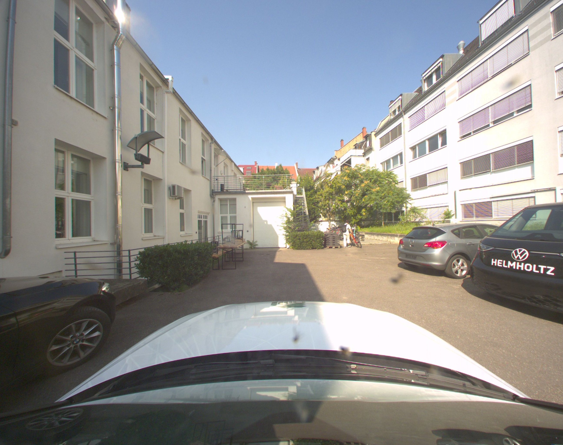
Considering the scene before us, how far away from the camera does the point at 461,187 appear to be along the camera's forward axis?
15.7 m

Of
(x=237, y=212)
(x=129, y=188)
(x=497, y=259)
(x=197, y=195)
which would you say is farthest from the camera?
(x=237, y=212)

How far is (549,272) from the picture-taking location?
314 centimetres

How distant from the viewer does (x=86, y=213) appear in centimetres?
617

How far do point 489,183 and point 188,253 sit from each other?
18.4 m

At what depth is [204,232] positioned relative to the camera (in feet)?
44.6

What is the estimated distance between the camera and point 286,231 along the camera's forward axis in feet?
46.5

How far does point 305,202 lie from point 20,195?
61.7ft

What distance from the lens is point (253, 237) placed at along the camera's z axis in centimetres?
1558

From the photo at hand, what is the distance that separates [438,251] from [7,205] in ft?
30.8

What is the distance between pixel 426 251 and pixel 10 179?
938 centimetres

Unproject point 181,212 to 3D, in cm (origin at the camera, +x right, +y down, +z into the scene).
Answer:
(-554, -47, 1119)

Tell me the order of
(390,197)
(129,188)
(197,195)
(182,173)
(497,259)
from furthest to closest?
1. (390,197)
2. (197,195)
3. (182,173)
4. (129,188)
5. (497,259)

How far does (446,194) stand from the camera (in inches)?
670

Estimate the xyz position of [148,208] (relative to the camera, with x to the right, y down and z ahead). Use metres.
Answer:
(-5.60, -0.53, 8.61)

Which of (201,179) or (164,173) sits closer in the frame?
(164,173)

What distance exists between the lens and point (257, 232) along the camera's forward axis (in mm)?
15615

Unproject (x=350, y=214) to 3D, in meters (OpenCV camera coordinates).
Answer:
(6.92, -0.73, 22.25)

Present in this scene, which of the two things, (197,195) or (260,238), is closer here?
(197,195)

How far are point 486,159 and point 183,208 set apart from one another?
19.4m

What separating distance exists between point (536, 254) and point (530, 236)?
586 mm

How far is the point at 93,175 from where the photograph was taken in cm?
611

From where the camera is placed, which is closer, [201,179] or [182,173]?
[182,173]
